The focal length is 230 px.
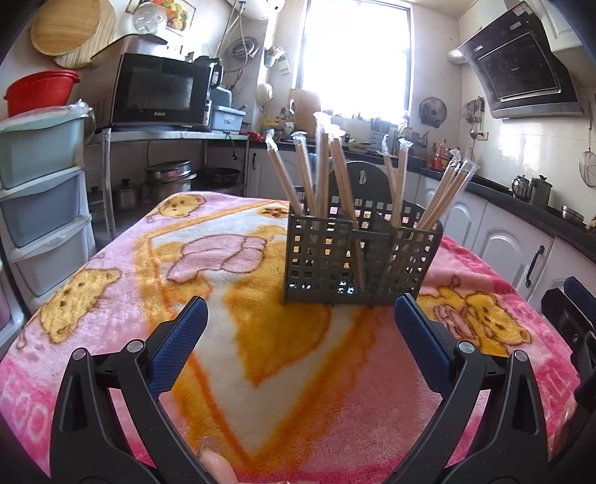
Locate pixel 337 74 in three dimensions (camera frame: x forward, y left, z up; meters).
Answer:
(1.792, -0.385, 1.579)

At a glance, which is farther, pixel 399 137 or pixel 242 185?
pixel 399 137

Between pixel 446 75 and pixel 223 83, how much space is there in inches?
82.55

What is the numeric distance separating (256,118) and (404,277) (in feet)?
6.391

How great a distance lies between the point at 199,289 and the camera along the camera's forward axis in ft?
0.841

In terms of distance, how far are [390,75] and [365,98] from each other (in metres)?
0.400

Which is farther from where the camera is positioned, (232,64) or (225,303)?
(232,64)

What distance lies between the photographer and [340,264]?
0.240 metres

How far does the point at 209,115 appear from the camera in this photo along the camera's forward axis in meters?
1.025

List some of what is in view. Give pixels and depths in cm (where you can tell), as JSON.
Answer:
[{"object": "grey mesh caddy", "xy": [358, 257]}, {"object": "wrapped chopsticks", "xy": [337, 175], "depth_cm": 25.6}, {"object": "blanket", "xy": [261, 335], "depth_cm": 20.6}, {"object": "microwave", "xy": [160, 91], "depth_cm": 57.4}]

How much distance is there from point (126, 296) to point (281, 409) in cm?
21.6

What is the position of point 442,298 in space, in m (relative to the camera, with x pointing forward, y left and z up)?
(0.284, -0.216, -0.091)

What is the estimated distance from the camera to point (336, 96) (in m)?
1.868

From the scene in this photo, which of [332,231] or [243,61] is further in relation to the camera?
[243,61]

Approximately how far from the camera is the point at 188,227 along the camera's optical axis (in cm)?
42.0

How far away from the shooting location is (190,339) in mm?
87

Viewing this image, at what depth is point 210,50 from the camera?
1208 mm

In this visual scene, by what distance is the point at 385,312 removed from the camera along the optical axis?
0.252m
